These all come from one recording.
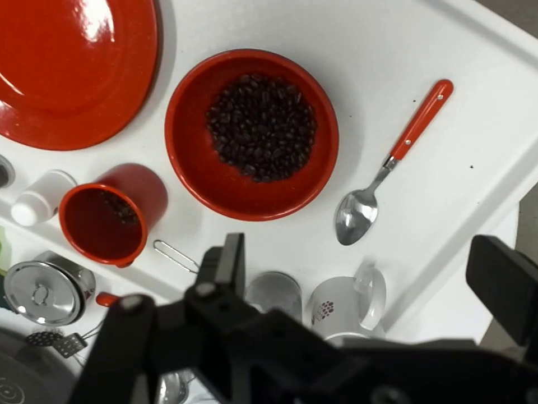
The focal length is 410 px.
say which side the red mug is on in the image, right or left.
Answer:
left
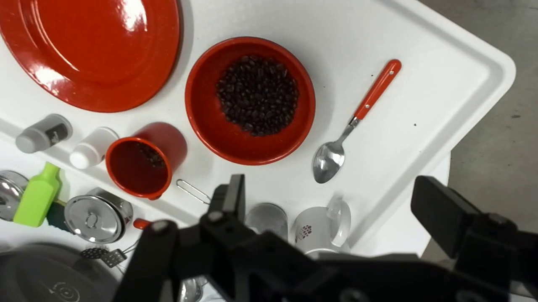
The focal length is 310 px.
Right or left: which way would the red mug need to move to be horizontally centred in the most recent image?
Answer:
right
